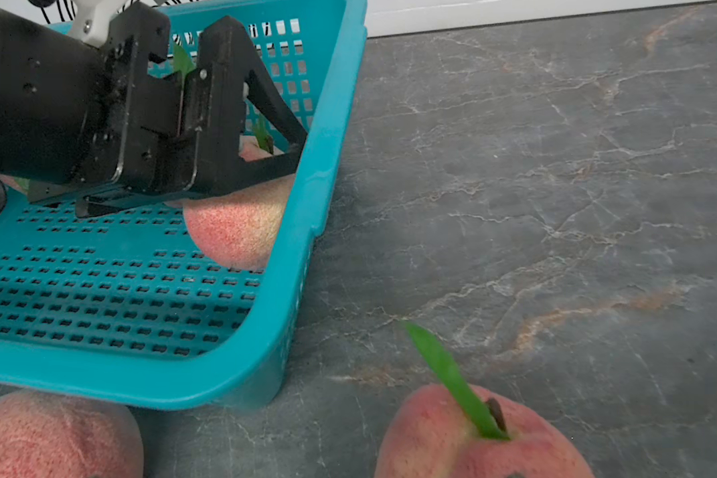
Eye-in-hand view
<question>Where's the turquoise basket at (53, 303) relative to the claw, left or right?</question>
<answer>left</answer>
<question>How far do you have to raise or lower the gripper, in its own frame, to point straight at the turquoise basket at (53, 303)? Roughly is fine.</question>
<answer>down 11cm</answer>
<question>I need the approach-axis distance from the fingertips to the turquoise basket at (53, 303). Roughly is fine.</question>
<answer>about 18cm</answer>
